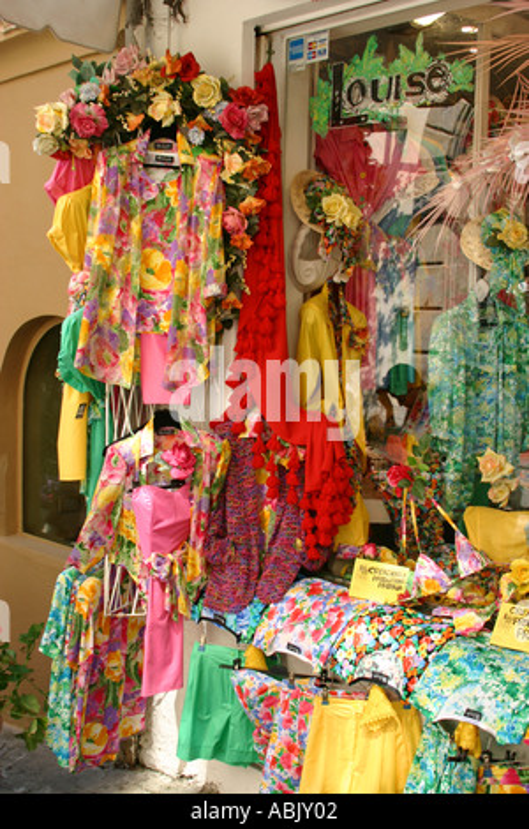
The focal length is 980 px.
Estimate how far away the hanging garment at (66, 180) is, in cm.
368.6
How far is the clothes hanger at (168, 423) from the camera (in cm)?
367.8
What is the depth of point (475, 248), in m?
3.236
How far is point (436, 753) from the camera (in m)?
2.727
